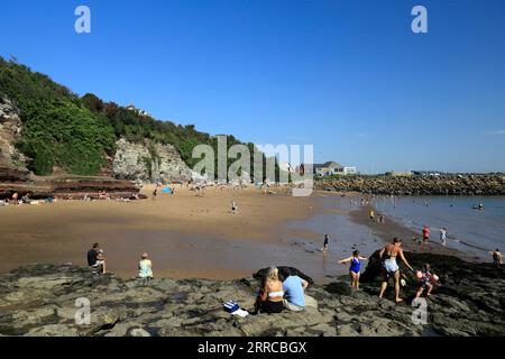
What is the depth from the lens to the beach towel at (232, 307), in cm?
802.3
